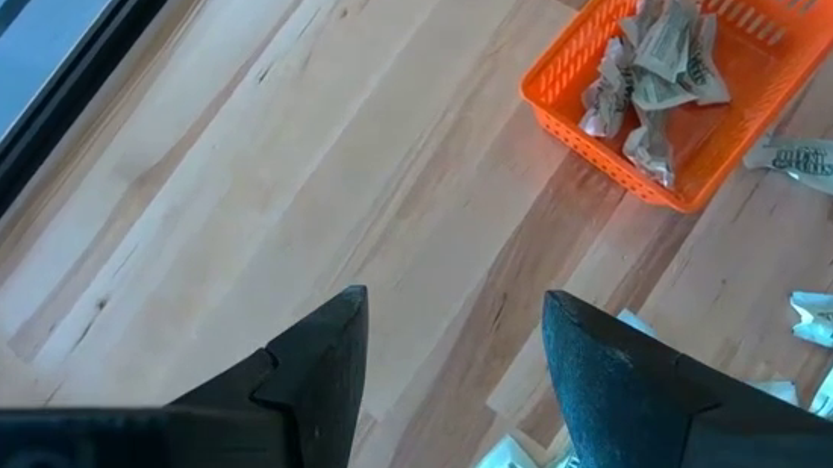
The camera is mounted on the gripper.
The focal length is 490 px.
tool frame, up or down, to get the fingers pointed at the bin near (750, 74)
Up
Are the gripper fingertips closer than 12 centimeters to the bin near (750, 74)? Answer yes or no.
No
